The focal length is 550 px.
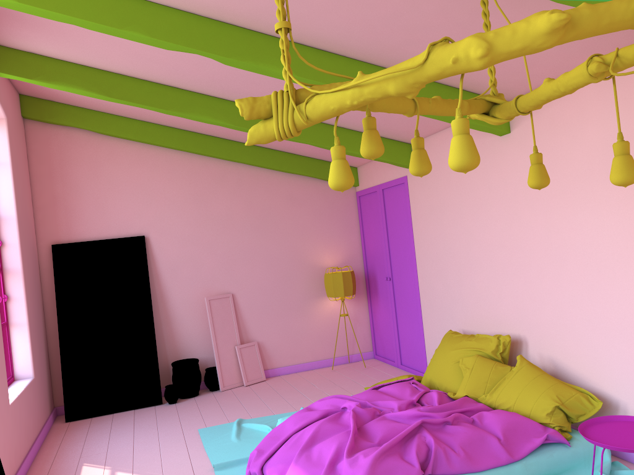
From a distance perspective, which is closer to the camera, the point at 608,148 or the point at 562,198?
the point at 608,148

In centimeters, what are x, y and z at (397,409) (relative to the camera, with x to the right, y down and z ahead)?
(67, 138, 455)

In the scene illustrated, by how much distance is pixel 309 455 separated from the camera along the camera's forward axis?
4.04 m

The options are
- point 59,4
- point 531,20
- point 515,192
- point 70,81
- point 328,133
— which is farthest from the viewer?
point 328,133

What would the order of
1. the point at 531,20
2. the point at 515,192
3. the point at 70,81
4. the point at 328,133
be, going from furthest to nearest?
the point at 328,133 > the point at 70,81 > the point at 515,192 > the point at 531,20

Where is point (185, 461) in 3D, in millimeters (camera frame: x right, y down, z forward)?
(-1198, 1980, 4998)

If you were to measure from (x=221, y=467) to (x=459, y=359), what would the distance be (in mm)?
2348

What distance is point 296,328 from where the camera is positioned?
8079mm

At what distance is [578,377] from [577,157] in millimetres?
1770

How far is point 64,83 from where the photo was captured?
5.49 metres

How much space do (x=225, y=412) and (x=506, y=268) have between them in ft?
11.6

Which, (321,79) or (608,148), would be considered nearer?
(608,148)

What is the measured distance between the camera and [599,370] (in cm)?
424

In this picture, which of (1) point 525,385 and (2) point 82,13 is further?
(1) point 525,385

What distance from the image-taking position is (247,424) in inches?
228

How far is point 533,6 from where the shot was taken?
3371 mm

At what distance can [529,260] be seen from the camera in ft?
16.0

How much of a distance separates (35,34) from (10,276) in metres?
2.63

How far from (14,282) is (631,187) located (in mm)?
5990

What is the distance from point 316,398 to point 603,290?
3.60 m

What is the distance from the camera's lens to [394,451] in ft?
12.2

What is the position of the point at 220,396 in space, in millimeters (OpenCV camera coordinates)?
(-1257, 1990, 7166)

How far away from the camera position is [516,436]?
4002 mm
